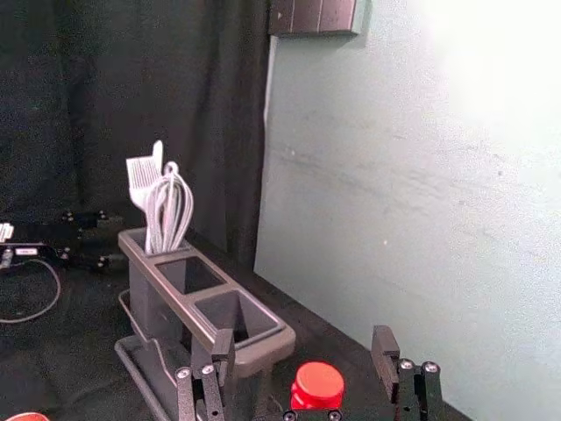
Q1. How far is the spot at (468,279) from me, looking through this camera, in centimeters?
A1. 66.3 cm

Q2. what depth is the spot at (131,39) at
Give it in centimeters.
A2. 79.4 cm

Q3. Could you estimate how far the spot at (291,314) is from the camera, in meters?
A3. 0.543 m

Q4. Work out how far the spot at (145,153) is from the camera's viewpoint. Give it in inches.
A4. 35.7 in

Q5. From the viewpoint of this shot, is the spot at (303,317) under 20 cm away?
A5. no

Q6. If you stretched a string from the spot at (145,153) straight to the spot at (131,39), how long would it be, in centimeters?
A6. 26.9 cm

